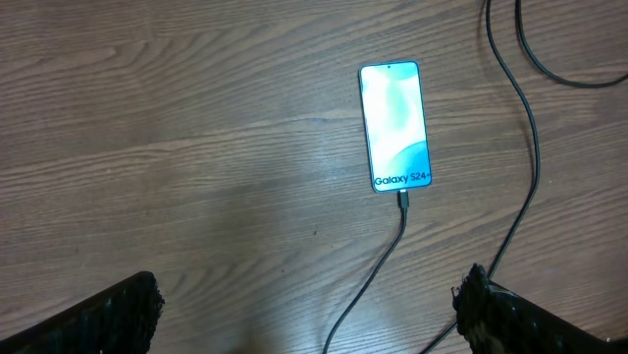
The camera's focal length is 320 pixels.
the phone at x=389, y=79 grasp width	2.9 in
